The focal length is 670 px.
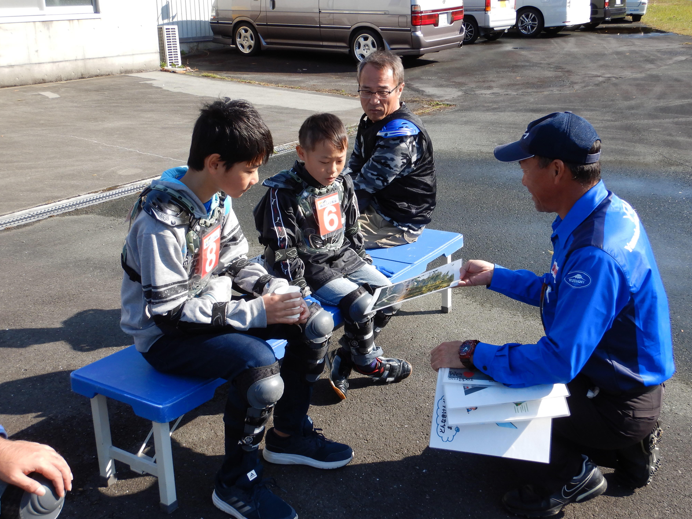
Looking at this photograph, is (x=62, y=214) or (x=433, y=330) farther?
(x=62, y=214)

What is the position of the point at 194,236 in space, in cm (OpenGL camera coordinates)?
(-62, 10, -275)

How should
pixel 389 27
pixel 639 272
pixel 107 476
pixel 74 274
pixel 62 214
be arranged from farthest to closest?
pixel 389 27
pixel 62 214
pixel 74 274
pixel 107 476
pixel 639 272

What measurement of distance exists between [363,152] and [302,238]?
1157 millimetres

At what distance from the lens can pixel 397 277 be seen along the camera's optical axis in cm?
398

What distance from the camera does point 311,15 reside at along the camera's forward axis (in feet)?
49.9

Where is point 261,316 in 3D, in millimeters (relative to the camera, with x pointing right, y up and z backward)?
(-345, -235, -2732)

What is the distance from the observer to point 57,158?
802 centimetres

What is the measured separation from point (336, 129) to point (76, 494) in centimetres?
205

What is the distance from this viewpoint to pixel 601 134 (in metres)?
9.62

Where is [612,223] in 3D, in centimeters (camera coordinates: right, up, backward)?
(103, 14, -255)

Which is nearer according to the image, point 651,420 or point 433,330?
point 651,420

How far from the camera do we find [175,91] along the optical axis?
12191 mm

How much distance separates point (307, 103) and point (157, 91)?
9.57 feet

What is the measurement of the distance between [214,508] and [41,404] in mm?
1287

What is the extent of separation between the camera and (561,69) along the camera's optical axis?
15.2 m

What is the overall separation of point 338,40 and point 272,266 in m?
12.7

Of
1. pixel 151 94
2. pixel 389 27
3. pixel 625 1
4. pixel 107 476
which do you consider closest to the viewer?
pixel 107 476

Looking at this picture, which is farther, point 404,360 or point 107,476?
point 404,360

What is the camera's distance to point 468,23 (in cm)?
1898

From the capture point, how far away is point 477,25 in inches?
743

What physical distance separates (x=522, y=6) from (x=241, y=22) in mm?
9473

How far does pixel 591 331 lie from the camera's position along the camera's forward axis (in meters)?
2.42
